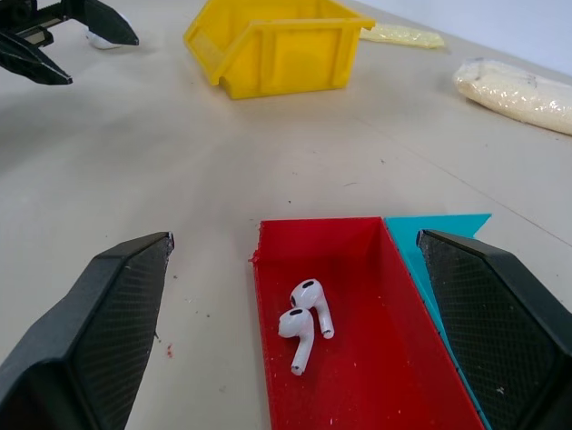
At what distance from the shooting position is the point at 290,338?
19.4 centimetres

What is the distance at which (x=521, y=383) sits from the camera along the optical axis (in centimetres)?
6.3

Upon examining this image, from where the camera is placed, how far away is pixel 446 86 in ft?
1.566

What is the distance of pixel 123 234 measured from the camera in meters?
0.236

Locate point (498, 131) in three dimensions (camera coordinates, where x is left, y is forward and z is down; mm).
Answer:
(-235, 396, -92)

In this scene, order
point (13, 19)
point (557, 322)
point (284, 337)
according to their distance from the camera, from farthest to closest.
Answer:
point (13, 19), point (284, 337), point (557, 322)

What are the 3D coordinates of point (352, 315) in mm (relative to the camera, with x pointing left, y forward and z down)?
(-39, 208, 58)

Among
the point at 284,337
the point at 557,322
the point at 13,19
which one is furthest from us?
the point at 13,19

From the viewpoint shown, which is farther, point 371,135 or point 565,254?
point 371,135

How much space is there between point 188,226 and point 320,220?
96 millimetres

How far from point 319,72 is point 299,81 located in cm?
2.4

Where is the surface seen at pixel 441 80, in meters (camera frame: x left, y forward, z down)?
(-0.214, 0.493, -0.185)

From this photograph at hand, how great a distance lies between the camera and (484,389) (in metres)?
0.072

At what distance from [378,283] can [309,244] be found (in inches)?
1.94

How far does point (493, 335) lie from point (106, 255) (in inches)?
3.17

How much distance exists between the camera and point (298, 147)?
34.2 centimetres

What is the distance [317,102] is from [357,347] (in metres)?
0.302

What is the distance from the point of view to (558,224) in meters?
0.291

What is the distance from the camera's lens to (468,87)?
1.432 feet

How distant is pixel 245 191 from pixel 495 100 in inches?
13.26

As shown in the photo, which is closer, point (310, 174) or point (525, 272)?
point (525, 272)

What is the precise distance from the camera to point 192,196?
0.270 metres

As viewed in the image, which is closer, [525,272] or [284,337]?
[525,272]
